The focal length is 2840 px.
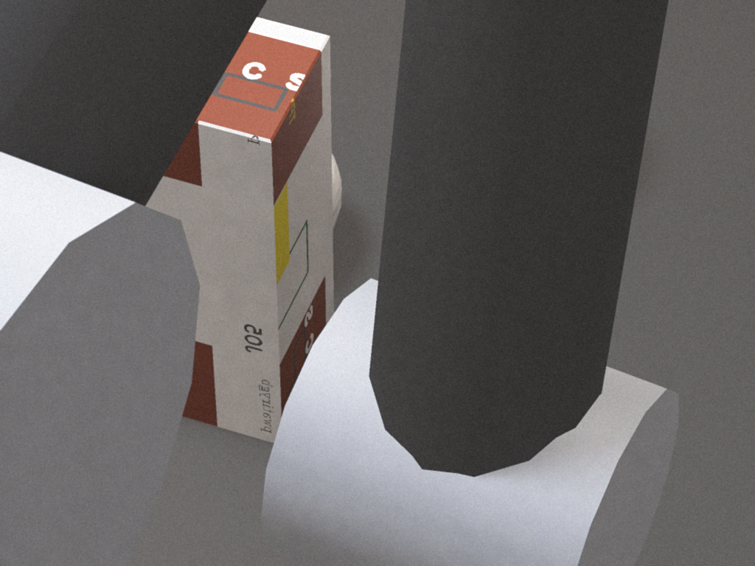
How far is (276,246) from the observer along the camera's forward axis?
1042mm

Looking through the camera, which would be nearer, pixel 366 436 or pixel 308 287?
pixel 366 436

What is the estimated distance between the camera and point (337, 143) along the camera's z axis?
1.24 meters

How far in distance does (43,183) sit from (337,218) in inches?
29.54

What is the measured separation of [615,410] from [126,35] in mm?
432

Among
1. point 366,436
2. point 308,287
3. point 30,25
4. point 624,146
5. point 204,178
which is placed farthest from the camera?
point 308,287

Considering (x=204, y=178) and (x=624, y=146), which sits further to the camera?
(x=204, y=178)

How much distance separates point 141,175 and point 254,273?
55.5cm

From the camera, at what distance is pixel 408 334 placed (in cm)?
87.1

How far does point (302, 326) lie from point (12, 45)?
634 mm

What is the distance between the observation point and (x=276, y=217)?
40.63 inches

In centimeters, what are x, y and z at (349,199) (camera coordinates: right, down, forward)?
(-1.2, -3.6, 121.9)

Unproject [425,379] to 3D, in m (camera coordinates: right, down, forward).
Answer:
(0.015, 0.030, 0.875)

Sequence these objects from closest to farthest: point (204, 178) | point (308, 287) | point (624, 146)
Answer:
point (624, 146) < point (204, 178) < point (308, 287)

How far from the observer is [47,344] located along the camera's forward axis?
449mm

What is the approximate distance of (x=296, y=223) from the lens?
3.479ft

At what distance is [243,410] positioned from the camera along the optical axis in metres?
1.12

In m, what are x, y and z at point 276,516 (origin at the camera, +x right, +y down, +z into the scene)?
(-0.033, 0.076, 0.924)

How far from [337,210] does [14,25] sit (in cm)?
69.1

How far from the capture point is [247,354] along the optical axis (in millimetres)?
1094

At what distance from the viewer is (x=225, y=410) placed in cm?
112.5

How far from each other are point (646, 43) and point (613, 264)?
0.08 metres

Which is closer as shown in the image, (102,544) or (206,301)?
(102,544)
